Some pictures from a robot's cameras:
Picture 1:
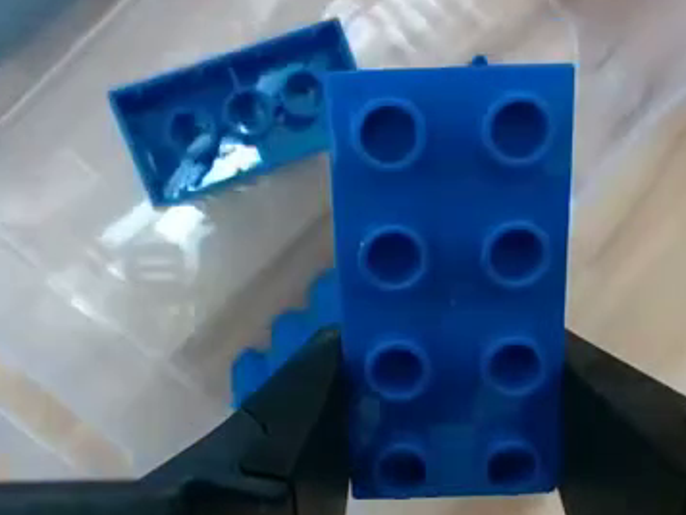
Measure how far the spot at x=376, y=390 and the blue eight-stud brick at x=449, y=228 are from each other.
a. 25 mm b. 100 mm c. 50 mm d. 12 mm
a. 25 mm
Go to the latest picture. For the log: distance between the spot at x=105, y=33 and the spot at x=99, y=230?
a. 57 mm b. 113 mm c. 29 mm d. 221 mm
a. 57 mm
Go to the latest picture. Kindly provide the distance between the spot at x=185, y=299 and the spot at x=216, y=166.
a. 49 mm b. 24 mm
a. 49 mm
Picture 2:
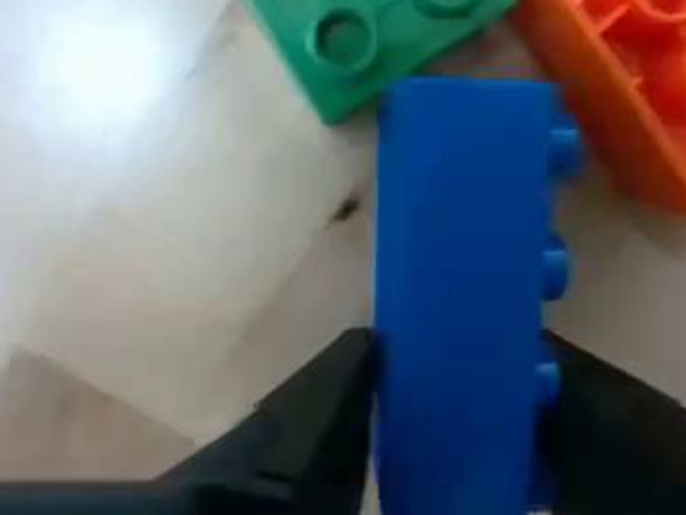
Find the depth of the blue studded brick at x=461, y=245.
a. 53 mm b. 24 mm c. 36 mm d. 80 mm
d. 80 mm
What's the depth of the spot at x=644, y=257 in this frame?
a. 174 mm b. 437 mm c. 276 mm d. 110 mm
d. 110 mm
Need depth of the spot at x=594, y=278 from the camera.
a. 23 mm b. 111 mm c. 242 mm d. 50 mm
b. 111 mm
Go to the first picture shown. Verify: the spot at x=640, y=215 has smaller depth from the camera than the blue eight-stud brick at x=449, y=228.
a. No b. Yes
a. No
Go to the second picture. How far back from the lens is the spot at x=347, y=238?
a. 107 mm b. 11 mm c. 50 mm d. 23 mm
a. 107 mm
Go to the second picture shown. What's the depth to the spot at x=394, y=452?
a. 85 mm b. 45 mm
a. 85 mm
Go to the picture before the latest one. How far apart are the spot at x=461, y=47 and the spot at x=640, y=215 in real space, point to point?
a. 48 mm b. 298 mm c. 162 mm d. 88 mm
d. 88 mm
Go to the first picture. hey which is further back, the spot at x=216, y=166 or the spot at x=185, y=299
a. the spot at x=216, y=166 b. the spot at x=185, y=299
b. the spot at x=185, y=299
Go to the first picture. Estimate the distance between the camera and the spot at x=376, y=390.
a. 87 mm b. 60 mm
a. 87 mm
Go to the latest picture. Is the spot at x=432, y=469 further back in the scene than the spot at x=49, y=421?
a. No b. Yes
a. No
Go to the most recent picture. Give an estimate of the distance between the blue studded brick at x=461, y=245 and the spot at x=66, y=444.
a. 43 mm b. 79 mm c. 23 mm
b. 79 mm
